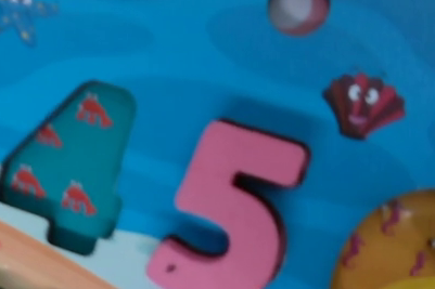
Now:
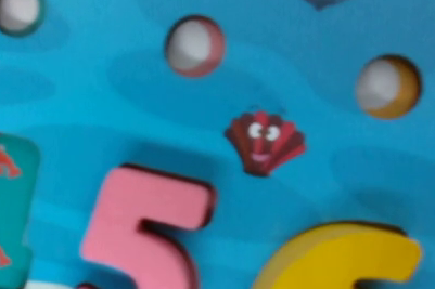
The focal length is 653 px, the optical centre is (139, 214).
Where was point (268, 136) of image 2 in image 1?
[367, 100]
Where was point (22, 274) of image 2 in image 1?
[109, 223]
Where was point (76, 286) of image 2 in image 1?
[163, 238]
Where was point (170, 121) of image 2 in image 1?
[272, 78]
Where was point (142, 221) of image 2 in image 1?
[237, 175]
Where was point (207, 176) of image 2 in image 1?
[303, 136]
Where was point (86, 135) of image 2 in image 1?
[184, 88]
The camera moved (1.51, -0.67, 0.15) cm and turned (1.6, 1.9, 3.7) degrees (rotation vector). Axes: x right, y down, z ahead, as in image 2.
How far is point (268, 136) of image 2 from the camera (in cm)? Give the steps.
Match in image 1: (367, 100)
Lens distortion: small
Without the rotation = (367, 100) rotated by (-1.6, -1.9, -3.7) degrees = (335, 106)
Parallax in x = 335 - 268 = 67 px
Pixels from centre = 335 - 139 = 196 px
Depth = (focal length * move right - pixels from centre * move ahead) / parallax = (653 * 1.51 - 196 * 0.15) / 67 = (986.03 - 29.4) / 67 = 956.63 / 67 = 14.3 cm
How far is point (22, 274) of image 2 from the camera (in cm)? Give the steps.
Match in image 1: (109, 223)
Lens distortion: small
Without the rotation = (109, 223) rotated by (-1.6, -1.9, -3.7) degrees = (88, 244)
Parallax in x = 88 - 22 = 66 px
Pixels from centre = 88 - 139 = -51 px
Depth = (focal length * move right - pixels from centre * move ahead) / parallax = (653 * 1.51 - (-51) * 0.15) / 66 = (986.03 - (-7.65)) / 66 = 993.68 / 66 = 15.1 cm
